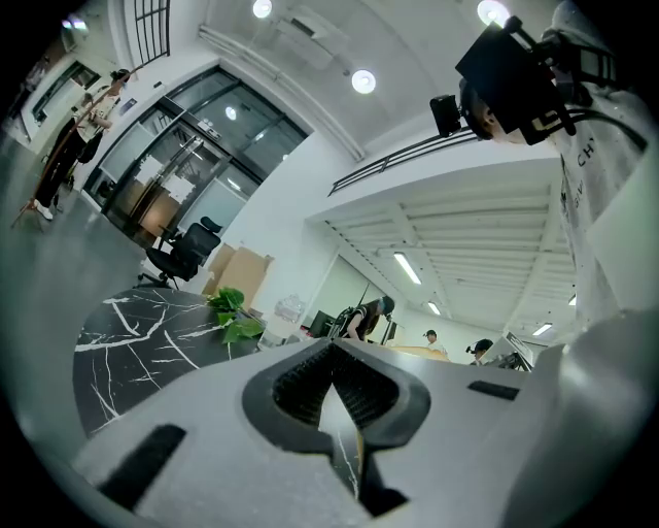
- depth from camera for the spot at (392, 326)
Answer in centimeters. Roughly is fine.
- Approx. 524 centimeters.
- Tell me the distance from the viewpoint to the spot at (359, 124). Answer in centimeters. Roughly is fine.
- Approx. 304 centimeters.
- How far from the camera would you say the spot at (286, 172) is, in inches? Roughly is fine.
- Approx. 119 inches.
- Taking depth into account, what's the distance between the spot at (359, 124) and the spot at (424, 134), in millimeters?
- Approx. 1613 millimeters.
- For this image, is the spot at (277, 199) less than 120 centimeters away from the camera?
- Nope.
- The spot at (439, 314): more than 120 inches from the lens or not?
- Yep.
